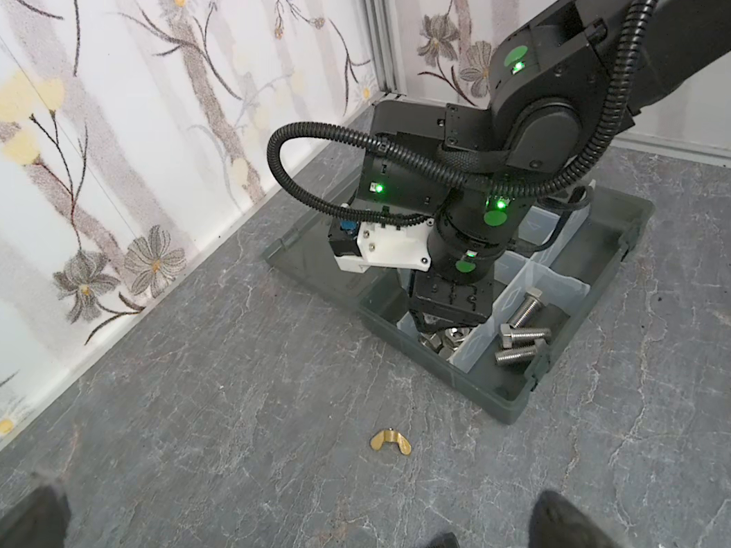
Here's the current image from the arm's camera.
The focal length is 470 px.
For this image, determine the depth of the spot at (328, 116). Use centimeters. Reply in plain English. The spot at (328, 116) lies at roughly 86.8 centimeters from the camera.
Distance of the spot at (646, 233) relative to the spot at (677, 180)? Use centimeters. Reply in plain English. In the real scene, the spot at (677, 180) and the spot at (646, 233) are separated by 10.3 centimeters, point to point.
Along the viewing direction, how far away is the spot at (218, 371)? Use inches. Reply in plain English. Seen from the camera, the spot at (218, 371) lies at a depth of 22.0 inches.
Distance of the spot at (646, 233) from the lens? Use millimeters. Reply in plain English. The z-distance from the camera to the spot at (646, 233) is 599 millimeters.
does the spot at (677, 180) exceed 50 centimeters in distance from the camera yes
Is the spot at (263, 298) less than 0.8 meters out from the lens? yes
